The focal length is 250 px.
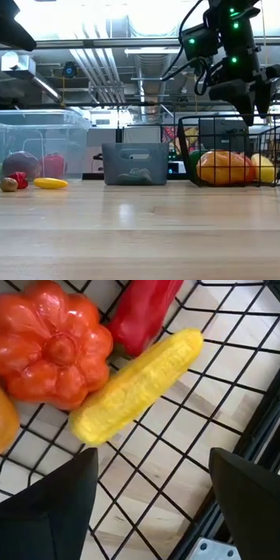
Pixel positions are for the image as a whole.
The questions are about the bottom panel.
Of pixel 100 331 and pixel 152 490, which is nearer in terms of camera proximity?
pixel 100 331

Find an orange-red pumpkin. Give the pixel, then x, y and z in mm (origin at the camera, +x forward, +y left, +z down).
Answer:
[48, 345], at (144, 52, -43)

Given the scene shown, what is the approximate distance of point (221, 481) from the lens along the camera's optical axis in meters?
0.097

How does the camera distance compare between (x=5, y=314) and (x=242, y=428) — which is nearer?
(x=5, y=314)

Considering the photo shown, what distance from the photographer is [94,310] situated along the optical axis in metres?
0.156

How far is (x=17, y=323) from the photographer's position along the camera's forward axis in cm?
13.4

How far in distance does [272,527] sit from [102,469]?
0.633 feet

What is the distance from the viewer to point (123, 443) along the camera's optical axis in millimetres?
242

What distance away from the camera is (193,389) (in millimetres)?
247

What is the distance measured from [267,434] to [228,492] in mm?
248

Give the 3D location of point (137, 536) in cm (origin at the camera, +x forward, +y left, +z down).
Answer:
(28.8, 0.3, 13.2)

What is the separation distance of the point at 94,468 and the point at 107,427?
97mm

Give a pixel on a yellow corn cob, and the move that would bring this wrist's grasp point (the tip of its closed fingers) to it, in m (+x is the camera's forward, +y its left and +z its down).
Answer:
[138,385], offset (0.073, 0.010, -0.043)

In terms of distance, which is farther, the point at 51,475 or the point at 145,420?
the point at 145,420

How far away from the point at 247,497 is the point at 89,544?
0.231 m

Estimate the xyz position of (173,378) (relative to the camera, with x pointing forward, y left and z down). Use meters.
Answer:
(0.189, -0.025, -0.031)

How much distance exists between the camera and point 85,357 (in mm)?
155

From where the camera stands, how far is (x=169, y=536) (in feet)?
1.014

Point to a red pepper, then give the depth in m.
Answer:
[141, 312], 0.186 m

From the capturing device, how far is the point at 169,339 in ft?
0.605
